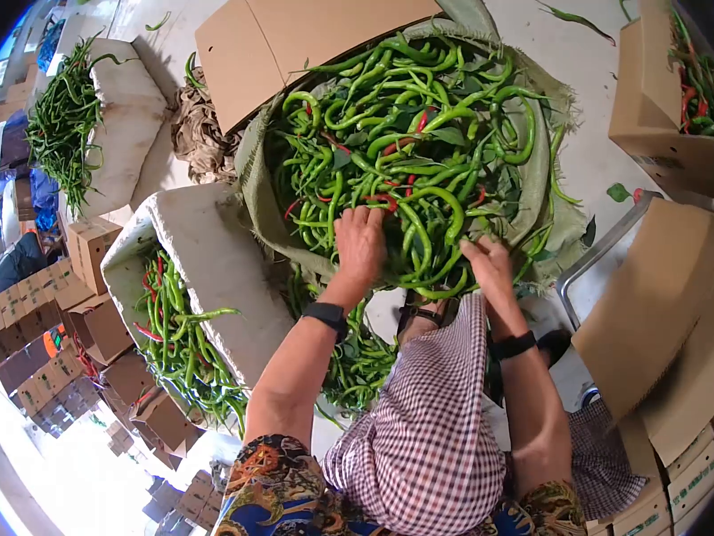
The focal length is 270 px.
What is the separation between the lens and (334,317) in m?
0.362

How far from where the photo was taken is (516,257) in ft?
1.558

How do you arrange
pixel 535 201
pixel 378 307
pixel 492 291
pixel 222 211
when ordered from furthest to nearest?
pixel 378 307
pixel 222 211
pixel 535 201
pixel 492 291

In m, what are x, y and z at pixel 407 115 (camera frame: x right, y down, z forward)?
(0.084, -0.254, 0.400)

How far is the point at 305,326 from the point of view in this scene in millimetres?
353

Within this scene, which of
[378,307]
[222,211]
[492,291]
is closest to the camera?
[492,291]

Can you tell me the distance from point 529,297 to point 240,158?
665 millimetres

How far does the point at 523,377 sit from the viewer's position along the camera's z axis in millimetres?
279

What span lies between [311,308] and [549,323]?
0.521 m

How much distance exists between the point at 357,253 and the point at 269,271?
29.2cm

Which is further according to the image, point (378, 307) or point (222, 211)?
point (378, 307)

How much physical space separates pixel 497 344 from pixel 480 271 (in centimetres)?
10.4

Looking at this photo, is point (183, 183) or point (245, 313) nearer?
point (245, 313)

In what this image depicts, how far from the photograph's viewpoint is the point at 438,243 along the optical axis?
464mm

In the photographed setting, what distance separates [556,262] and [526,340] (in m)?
0.261

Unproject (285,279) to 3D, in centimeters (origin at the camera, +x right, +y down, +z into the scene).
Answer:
(-17.4, 2.8, 64.6)

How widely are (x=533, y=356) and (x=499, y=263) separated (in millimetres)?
136

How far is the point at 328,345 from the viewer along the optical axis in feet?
1.170

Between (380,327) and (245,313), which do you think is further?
(380,327)

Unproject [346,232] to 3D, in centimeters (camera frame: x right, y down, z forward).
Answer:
(-1.7, -5.6, 42.6)

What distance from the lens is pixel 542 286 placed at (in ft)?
1.437

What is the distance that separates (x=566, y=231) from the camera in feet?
1.331

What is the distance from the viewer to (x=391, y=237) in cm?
46.7
